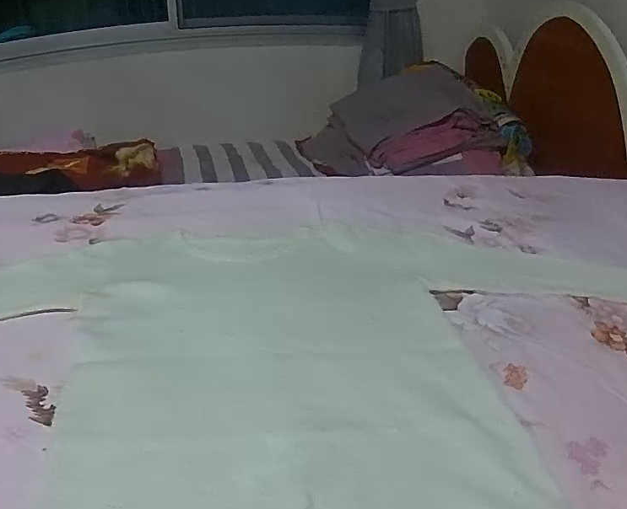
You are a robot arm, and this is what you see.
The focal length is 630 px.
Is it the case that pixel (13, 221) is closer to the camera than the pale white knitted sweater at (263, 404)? Nope.
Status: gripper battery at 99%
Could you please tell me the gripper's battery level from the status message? The gripper battery is at 99%.
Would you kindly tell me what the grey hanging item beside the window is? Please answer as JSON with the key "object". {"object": "curtain"}
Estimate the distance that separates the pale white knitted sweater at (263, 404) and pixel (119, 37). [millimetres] 2082
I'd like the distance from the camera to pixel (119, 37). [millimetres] 2216
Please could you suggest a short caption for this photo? Long-sleeved top laid out on floral bedding
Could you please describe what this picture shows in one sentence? A pale green long-sleeved top is spread flat on a pink floral sheet, with piles of fabric, a striped surface and a window behind it.
